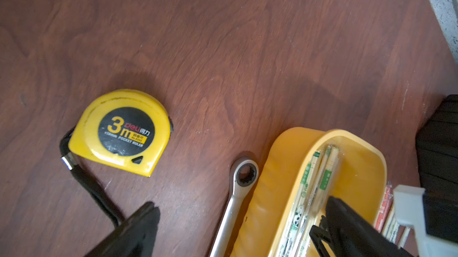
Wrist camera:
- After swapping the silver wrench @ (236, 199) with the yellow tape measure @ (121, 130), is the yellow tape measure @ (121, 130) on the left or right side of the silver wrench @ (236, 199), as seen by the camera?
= right
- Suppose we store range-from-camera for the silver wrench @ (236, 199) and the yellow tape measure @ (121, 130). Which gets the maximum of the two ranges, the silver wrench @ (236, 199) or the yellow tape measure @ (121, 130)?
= the silver wrench
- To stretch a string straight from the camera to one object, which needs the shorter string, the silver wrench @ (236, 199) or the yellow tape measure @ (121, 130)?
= the yellow tape measure
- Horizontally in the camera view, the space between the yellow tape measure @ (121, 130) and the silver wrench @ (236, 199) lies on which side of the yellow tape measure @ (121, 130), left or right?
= right
